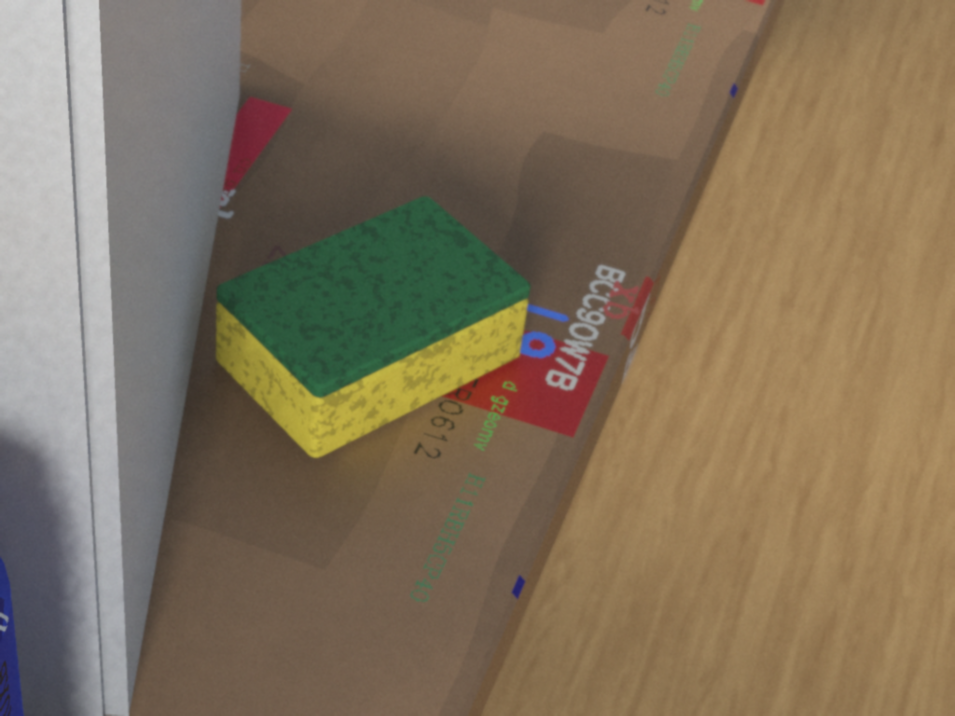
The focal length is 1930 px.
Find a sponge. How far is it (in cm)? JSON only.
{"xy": [369, 323], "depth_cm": 61.2}
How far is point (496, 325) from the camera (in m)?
0.633
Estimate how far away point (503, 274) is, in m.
0.636
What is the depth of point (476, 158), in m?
0.734
